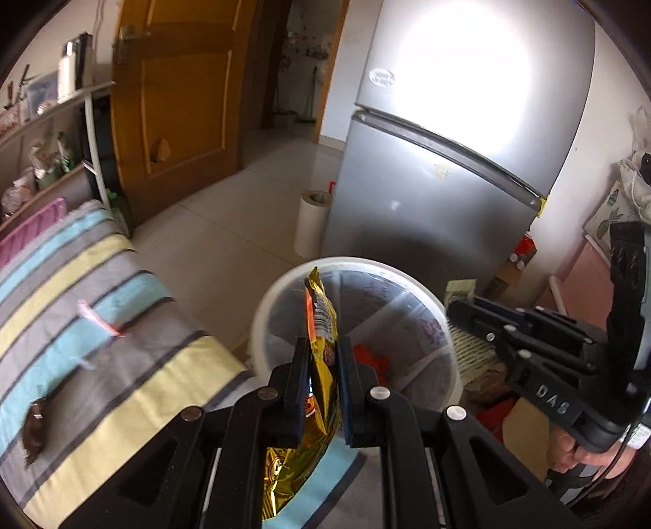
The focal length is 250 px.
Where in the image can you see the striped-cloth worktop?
(101, 387)

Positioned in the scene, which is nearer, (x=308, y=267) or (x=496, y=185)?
(x=308, y=267)

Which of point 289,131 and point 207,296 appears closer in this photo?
point 207,296

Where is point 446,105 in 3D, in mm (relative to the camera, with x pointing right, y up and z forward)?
(251, 350, 365)

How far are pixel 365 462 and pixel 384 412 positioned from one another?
0.107 meters

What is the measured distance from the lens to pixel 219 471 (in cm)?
4.2

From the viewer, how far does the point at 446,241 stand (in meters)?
0.538

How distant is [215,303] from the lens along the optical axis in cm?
79.9

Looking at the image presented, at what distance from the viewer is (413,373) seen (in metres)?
0.325

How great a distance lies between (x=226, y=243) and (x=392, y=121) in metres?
0.809

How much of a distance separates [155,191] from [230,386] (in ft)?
3.996

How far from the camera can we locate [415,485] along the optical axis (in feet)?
0.129

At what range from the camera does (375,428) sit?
0.215 ft

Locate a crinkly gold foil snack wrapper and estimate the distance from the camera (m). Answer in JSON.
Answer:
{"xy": [320, 321], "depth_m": 0.117}

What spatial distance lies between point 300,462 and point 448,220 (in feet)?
1.827

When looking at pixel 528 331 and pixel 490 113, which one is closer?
pixel 528 331

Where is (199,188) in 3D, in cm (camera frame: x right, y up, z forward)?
(-69.3, 51.9, 123.2)

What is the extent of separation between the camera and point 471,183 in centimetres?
43.0

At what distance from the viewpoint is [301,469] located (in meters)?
0.082
